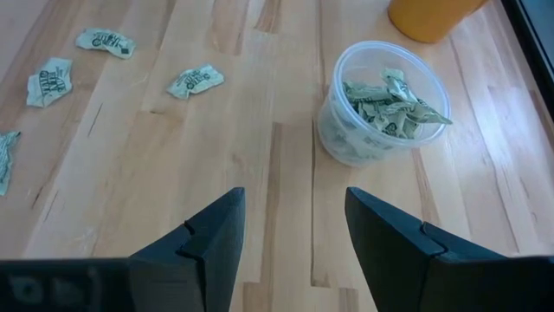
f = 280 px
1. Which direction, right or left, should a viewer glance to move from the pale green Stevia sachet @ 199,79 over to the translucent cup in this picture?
Right.
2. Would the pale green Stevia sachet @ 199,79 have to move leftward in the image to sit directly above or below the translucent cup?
No.
